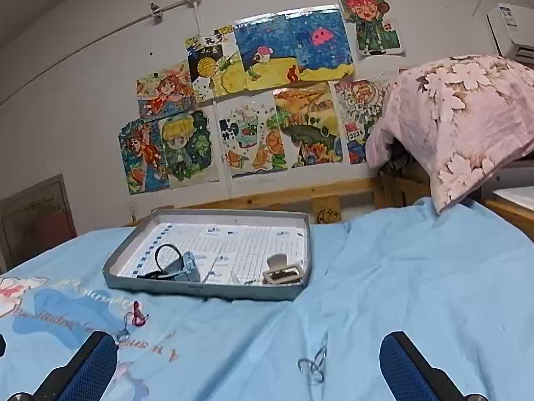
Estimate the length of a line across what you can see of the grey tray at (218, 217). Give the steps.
Actual size ≈ 37.7 cm
Opposite edges: (115, 251), (311, 256)
Apparent size = √((311 - 115)² + (256 - 251)²) = 196 px
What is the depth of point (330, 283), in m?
0.418
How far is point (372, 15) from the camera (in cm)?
107.3
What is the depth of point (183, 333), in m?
0.366
